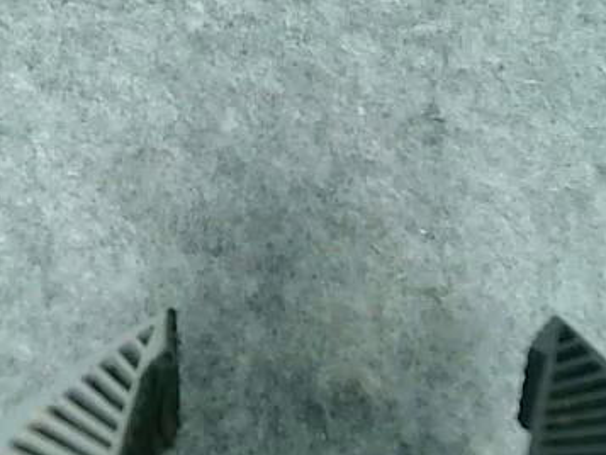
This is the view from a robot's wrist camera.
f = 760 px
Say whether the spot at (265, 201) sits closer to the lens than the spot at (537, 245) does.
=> Yes
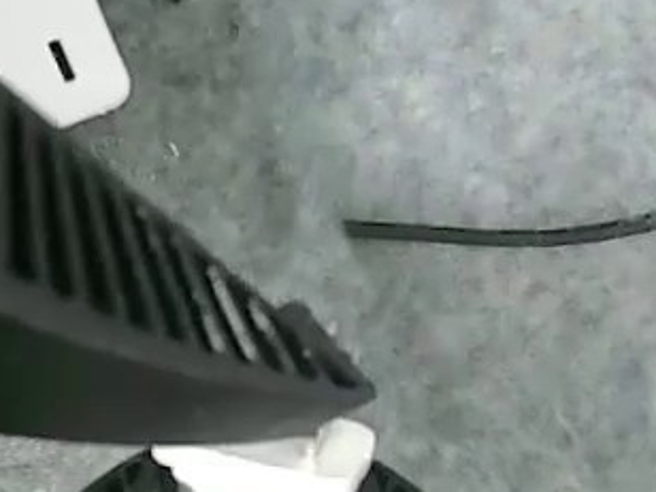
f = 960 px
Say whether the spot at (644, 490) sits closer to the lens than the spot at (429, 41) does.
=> No
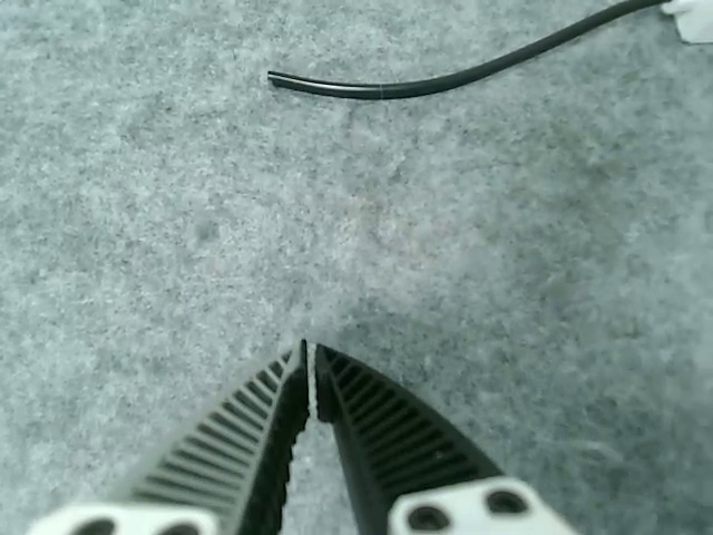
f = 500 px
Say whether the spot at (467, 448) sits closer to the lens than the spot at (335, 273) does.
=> Yes
